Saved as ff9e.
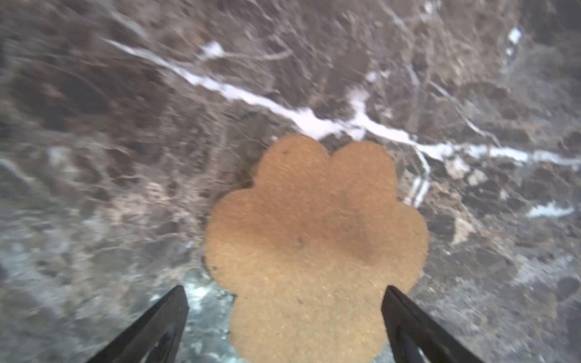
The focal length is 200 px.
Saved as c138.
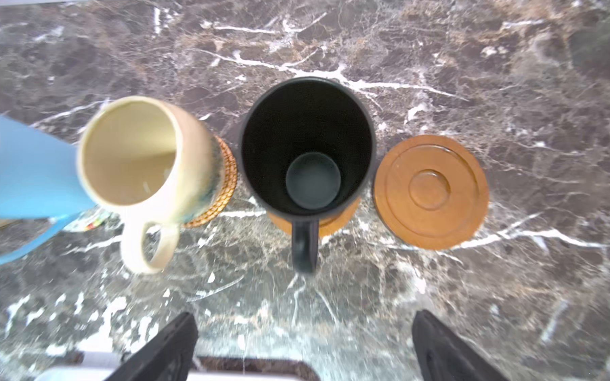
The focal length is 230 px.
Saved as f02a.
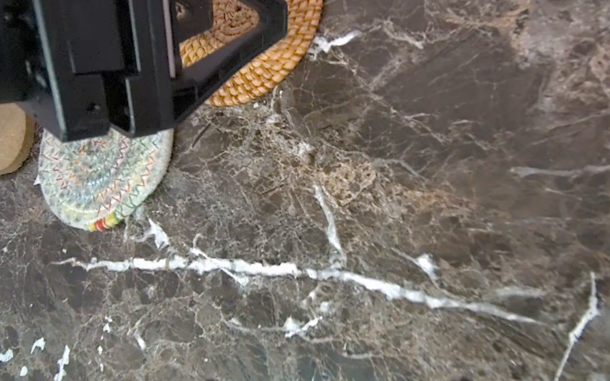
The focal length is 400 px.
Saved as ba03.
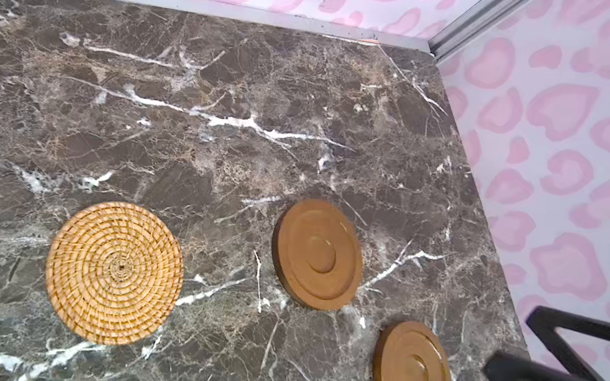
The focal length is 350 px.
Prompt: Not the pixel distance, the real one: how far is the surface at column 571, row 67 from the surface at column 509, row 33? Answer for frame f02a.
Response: roughly 0.030m

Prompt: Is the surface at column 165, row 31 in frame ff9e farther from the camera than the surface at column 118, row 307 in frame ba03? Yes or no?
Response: no

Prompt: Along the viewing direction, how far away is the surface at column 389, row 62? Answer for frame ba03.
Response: roughly 0.571m

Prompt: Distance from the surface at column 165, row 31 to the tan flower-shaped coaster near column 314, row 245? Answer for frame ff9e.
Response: roughly 0.120m

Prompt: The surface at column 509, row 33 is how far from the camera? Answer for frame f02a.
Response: roughly 0.173m

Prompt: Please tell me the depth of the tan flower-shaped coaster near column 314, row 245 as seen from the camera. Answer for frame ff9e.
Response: roughly 0.105m

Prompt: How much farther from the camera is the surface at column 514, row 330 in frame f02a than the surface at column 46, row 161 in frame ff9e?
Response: 0.059m

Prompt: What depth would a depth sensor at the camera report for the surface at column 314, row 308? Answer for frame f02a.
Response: roughly 0.193m

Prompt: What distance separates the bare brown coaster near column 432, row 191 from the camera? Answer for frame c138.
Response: roughly 0.232m

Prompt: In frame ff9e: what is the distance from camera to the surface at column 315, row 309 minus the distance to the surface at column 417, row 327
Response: roughly 0.040m

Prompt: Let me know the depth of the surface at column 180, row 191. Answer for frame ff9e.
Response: roughly 0.104m

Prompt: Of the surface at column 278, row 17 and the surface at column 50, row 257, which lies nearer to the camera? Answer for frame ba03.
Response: the surface at column 50, row 257

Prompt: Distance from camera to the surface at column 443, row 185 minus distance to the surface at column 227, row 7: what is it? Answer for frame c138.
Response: roughly -0.071m

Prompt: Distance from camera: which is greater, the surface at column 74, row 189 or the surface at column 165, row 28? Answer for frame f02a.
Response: the surface at column 74, row 189

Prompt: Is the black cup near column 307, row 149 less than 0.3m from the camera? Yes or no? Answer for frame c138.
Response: yes

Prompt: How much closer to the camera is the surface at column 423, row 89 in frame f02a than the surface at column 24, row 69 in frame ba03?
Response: 0.065m

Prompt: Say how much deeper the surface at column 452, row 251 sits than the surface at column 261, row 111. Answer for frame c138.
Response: roughly 0.072m

